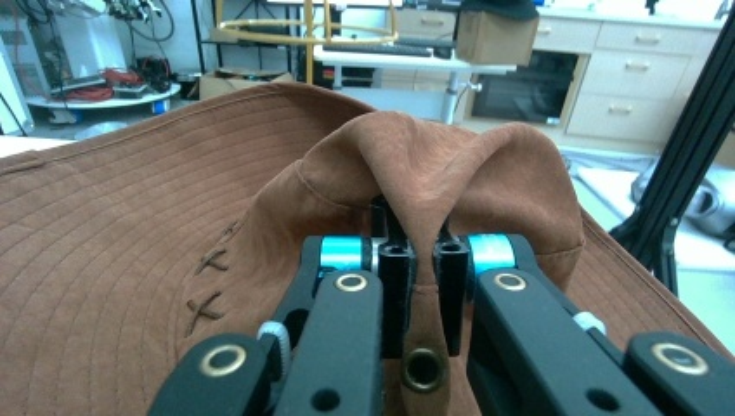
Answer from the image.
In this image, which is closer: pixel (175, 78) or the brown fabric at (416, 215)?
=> The brown fabric at (416, 215), it seems.
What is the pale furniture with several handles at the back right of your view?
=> It is a cabinet unit with drawers.
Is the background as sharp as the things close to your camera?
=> No, the background looks softer and hazier than the things up close.
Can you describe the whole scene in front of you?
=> My black gripper is pinching a brown, suede-like hat with a wide stitched brim. Behind it is a bright, cluttered room with pale drawers, a white table, a cardboard box and some cables and equipment.
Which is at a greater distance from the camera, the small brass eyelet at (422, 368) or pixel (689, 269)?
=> Pixel (689, 269), by depth.
